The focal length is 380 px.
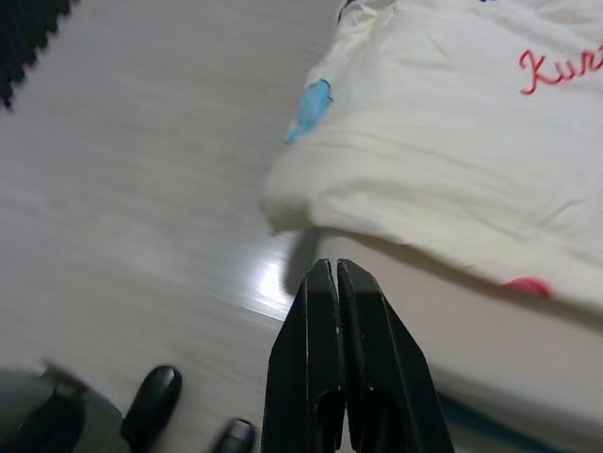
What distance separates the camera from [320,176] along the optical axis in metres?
0.395

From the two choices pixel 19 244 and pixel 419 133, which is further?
pixel 19 244

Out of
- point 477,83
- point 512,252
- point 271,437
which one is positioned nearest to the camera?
point 271,437

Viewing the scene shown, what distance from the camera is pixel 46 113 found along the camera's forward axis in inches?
36.57

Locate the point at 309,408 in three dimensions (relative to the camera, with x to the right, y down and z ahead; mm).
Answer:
(2, 30, 63)

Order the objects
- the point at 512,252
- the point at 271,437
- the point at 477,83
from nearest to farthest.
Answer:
the point at 271,437, the point at 512,252, the point at 477,83

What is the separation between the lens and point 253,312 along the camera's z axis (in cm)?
78.7

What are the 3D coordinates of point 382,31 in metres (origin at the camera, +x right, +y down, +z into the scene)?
(0.099, -0.229, 0.453)

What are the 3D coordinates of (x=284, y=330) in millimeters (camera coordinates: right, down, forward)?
(-3, 22, 80)

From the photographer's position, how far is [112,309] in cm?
81.0

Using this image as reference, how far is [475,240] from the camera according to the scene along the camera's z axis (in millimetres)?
342

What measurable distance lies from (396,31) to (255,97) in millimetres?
549

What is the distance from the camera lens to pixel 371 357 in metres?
0.071

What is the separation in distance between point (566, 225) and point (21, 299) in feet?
3.184

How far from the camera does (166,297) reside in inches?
31.88

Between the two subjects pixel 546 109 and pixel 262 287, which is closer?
pixel 546 109

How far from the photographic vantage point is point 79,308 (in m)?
0.812

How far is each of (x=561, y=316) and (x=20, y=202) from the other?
1018mm

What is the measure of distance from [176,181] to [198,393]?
1.479ft

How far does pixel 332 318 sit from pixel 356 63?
1.442 feet

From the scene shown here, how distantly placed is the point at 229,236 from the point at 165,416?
362 millimetres

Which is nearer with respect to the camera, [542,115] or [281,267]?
[542,115]

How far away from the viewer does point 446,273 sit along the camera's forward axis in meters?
0.346
